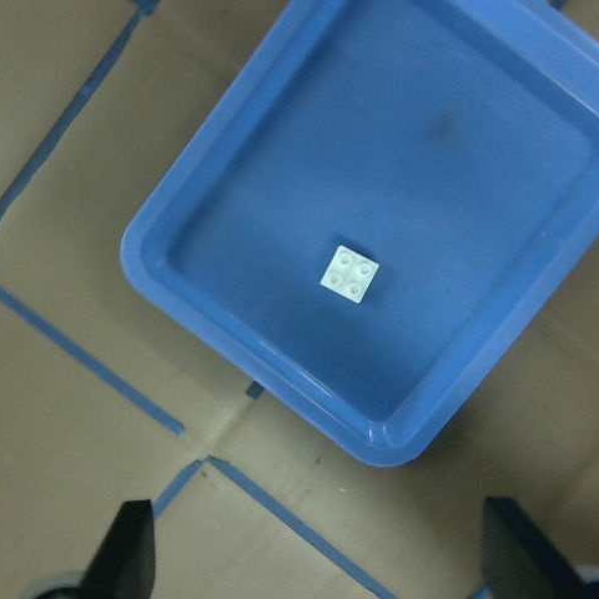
[request] Relative to the gripper, is the large shallow blue plastic tray at (457, 140) on the left? (yes/no)
[reply] No.
[request] Would the large shallow blue plastic tray at (457, 140) remain out ahead of the end effector after it moves 60cm forward? (yes/no)
[reply] No.
[request] What forward distance along the approach axis separates the fingertips from the small white block at (350, 273)? Answer in a sentence.
[reply] Projected onto the approach axis, the distance from the fingertips to the small white block at (350, 273) comes to 26.4cm.
[request] I need to line up with the small white block at (350, 273). How far sideways? Answer in a sentence.
[reply] To be in line with the small white block at (350, 273), the fingertips should slide 3.8cm to the right.
